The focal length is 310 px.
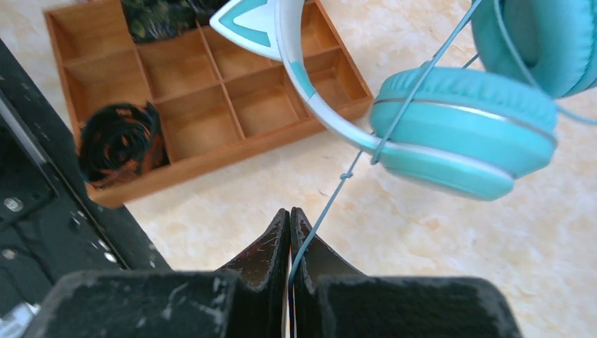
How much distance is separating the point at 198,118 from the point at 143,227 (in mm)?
151

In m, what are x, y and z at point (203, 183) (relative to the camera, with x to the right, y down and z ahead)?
(-0.119, 0.015, 0.378)

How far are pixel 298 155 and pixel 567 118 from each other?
1.412 feet

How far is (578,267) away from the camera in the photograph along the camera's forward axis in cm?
39.7

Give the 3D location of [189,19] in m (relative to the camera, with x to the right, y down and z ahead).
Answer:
(-0.139, -0.191, 0.381)

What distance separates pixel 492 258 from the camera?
0.39 meters

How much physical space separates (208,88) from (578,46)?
334mm

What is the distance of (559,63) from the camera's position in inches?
6.41

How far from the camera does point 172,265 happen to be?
0.34 metres

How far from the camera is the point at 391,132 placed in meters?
0.17

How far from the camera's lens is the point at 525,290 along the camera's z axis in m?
0.38

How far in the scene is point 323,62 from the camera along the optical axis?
1.393 feet

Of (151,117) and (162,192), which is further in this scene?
(162,192)

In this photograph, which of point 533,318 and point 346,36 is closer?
point 533,318

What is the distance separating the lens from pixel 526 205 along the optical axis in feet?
1.37

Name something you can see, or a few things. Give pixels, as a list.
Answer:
- thin teal cable (345, 177)

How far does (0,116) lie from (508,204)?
2.194ft

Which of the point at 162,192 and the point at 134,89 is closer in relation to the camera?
the point at 162,192
